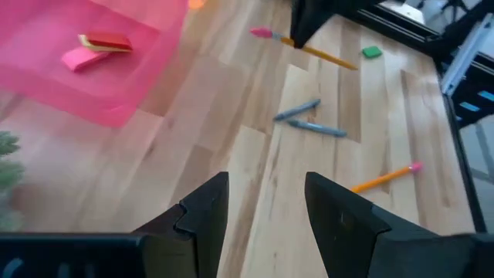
How much farther forward along the approach axis is the pink bin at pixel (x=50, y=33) than the fingertips?
=> approx. 22.9 centimeters
Ignoring left-right and up-down, how far ahead of the fingers along the gripper's axis is the small grey crayon at pixel (x=312, y=103)?
=> approx. 26.4 centimeters
sideways + vertical offset from gripper axis to the red eraser at pixel (x=112, y=39)
=> left by 17.4 centimeters / up by 6.8 centimeters
Measure how far the pink bin sits above or below the gripper's centerline in the wrist view.
=> up by 7.6 centimeters
